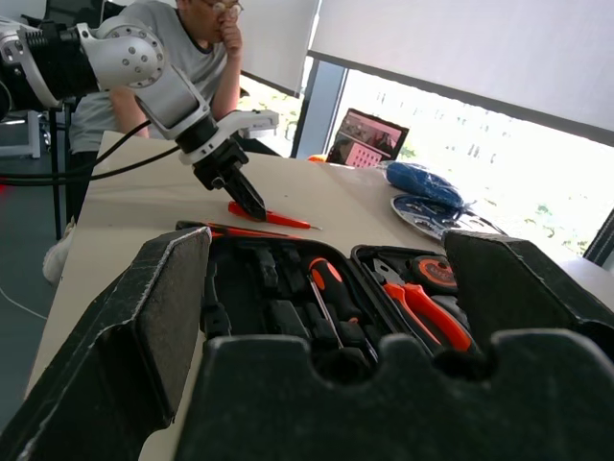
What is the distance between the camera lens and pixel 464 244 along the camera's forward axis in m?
0.093

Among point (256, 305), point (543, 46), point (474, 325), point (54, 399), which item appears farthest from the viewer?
point (543, 46)

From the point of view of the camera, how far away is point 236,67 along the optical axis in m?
1.222

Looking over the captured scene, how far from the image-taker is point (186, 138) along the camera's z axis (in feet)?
1.277

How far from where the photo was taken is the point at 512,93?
733mm

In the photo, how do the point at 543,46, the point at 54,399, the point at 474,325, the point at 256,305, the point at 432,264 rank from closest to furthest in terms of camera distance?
the point at 54,399 < the point at 474,325 < the point at 256,305 < the point at 432,264 < the point at 543,46

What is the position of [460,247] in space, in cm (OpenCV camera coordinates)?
(4.0, 0.5, 9.6)

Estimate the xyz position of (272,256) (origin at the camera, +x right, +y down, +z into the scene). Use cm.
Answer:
(-2.7, 2.8, 36.1)

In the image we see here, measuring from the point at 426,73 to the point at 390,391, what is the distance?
0.978 meters

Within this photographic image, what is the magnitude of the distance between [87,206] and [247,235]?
0.177 metres

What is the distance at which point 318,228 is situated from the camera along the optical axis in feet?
1.544

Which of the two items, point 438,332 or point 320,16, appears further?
point 320,16

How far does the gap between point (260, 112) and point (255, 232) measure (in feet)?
0.425

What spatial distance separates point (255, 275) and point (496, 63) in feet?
2.346

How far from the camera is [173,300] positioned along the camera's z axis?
72 millimetres

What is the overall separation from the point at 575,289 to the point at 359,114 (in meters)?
1.196

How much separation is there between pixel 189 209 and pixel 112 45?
182mm

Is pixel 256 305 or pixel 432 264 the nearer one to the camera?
pixel 256 305

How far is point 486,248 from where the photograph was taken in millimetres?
82

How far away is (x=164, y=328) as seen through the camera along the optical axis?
0.219 feet

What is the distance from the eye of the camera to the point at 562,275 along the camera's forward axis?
0.218 ft

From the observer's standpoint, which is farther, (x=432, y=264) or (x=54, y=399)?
(x=432, y=264)

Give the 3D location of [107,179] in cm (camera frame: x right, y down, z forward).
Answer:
(-23.5, -5.8, 46.0)
